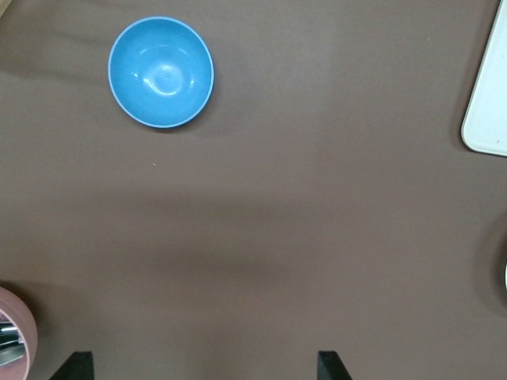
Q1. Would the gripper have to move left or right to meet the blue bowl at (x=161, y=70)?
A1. left

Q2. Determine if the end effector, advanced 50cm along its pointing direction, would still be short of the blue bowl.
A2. nope

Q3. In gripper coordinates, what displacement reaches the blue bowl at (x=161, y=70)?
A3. 8.4cm to the left, 22.9cm up, 37.1cm forward

